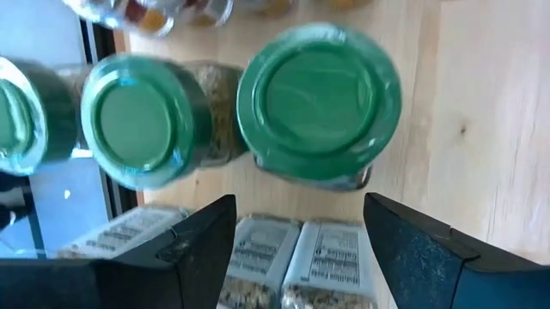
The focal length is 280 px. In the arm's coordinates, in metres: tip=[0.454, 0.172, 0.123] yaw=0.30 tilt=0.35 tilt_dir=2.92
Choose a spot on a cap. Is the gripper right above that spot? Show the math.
Cap: pixel (146, 112)
Spot straight below the gripper: (336, 155)
Error right in the image ≈ -0.043 m
Error up in the image ≈ 0.036 m
Image right, in the arm's axes = (cos(yaw), sin(yaw)) = (cos(0.30), sin(0.30)) = (0.955, 0.296)
Image up, in the arm's axes = (-sin(yaw), cos(yaw)) = (-0.296, 0.955)
Move = error right × image right + error up × image up = -0.043 × (0.955, 0.296) + 0.036 × (-0.296, 0.955) = (-0.052, 0.022) m
Goal = tip + move = (0.454, 0.172) + (-0.052, 0.022) = (0.402, 0.194) m
Distance to move = √((-0.052)² + 0.022²) = 0.056 m
Lined up (within 0.02 m)? 0.056 ≥ 0.02, so no
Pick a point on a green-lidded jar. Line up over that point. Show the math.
Green-lidded jar: pixel (37, 104)
Spot straight below the gripper: (336, 155)
Error right in the image ≈ -0.089 m
Error up in the image ≈ 0.039 m
Image right, in the arm's axes = (cos(yaw), sin(yaw)) = (cos(0.30), sin(0.30)) = (0.955, 0.296)
Image up, in the arm's axes = (-sin(yaw), cos(yaw)) = (-0.296, 0.955)
Move = error right × image right + error up × image up = -0.089 × (0.955, 0.296) + 0.039 × (-0.296, 0.955) = (-0.097, 0.011) m
Goal = tip + move = (0.454, 0.172) + (-0.097, 0.011) = (0.357, 0.183) m
Distance to move = √((-0.097)² + 0.011²) = 0.098 m
Lined up to begin with (within 0.02 m)? 0.098 ≥ 0.02, so no
